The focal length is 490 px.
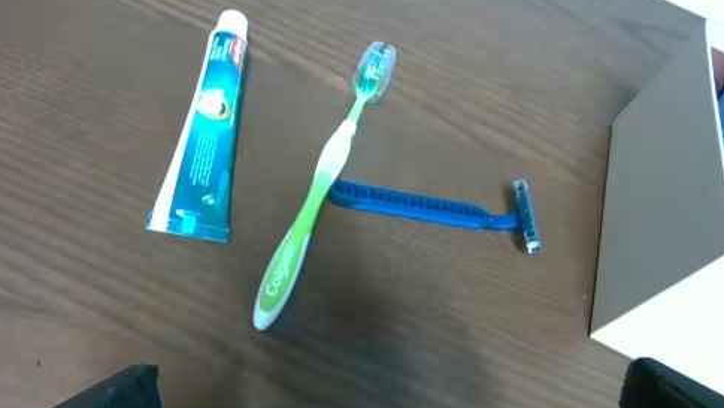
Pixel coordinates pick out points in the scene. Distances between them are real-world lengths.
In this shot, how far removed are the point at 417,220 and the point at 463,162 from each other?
0.058m

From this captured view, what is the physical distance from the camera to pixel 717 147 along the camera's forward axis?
0.209 meters

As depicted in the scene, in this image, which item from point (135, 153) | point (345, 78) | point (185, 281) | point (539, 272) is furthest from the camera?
point (345, 78)

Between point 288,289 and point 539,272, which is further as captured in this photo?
point 539,272

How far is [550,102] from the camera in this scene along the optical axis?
353mm

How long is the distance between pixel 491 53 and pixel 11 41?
11.92 inches

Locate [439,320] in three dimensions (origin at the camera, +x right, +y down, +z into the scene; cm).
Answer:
(3.7, 5.6, 22.8)

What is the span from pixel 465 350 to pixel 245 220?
4.72 inches

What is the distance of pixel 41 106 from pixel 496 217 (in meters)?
0.237

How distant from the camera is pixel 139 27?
0.288 metres

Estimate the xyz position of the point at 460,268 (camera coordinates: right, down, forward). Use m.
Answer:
(0.051, 0.033, 0.249)

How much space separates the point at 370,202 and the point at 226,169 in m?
0.073

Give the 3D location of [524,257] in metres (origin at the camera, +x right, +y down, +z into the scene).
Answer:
(0.090, 0.030, 0.263)

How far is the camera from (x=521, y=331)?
0.236 metres

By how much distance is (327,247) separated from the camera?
0.236 metres

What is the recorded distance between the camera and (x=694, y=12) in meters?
0.527

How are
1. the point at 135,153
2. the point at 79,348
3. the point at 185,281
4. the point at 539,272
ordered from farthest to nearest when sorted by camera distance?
the point at 539,272
the point at 135,153
the point at 185,281
the point at 79,348

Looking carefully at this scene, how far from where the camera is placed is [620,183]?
29.4cm

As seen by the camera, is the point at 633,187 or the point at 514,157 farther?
the point at 514,157

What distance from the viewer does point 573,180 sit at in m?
0.310

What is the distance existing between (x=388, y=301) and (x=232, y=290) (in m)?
0.071

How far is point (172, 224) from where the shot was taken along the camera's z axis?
0.212 metres

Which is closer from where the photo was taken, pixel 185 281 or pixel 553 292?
pixel 185 281
